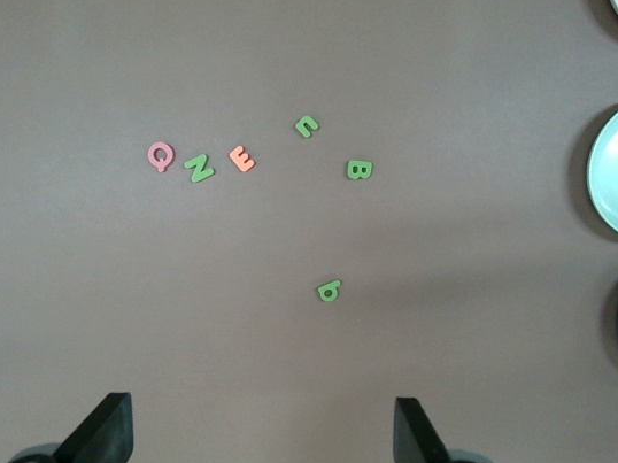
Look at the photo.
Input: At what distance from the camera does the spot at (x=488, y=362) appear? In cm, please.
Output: Estimated at 64.6cm.
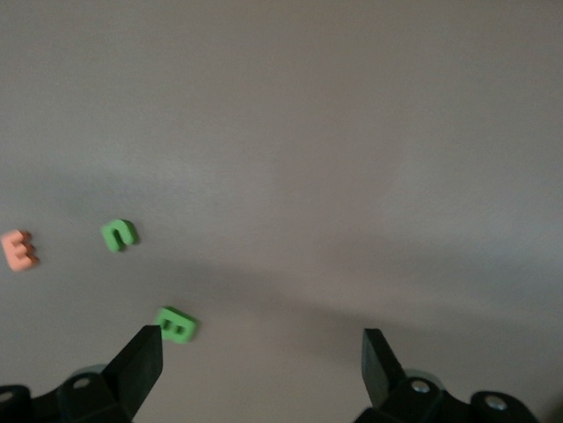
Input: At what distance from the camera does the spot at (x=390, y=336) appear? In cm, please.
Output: Estimated at 27.4cm.
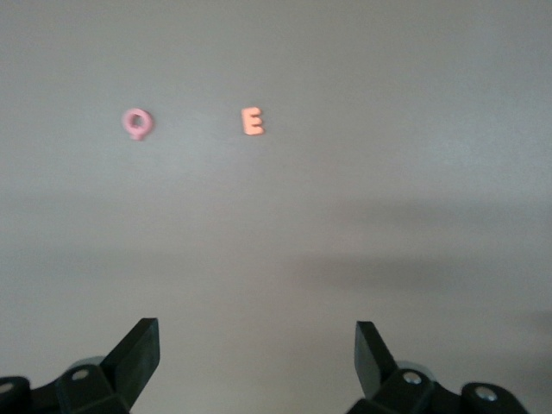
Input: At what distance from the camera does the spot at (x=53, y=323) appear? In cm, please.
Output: Estimated at 44.9cm.
